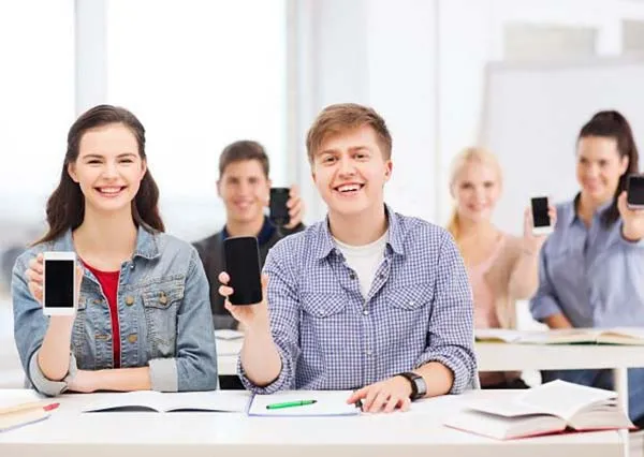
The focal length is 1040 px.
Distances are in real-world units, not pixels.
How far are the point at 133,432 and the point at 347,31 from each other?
3.64 m

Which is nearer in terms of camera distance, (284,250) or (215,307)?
(284,250)

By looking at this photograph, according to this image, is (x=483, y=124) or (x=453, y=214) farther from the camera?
(x=483, y=124)

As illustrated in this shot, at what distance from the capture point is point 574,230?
419 cm

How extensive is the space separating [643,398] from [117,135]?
2.44 metres

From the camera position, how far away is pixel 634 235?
4.03 m

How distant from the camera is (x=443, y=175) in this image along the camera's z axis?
210 inches

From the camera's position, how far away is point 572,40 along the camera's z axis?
18.6ft

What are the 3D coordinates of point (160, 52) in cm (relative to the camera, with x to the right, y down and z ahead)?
(-77, -84, 495)

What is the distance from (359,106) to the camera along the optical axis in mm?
2494

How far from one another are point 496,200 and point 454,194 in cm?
24

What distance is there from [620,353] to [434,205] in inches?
85.5

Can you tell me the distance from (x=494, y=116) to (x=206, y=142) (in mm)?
1388

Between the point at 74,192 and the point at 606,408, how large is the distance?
1.39 meters

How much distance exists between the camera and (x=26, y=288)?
2.40 m

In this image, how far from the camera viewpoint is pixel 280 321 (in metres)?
2.39

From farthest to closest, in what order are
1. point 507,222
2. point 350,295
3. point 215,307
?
1. point 507,222
2. point 215,307
3. point 350,295

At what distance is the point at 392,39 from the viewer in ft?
17.0

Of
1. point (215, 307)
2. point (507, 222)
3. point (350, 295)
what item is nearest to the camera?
point (350, 295)

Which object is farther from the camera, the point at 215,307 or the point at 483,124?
the point at 483,124

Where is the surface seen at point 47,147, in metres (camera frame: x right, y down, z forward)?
(-1.16, -0.34, 4.41)

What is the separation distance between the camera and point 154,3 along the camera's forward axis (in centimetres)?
493

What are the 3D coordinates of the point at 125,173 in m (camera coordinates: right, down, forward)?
(-0.48, -0.13, 2.52)
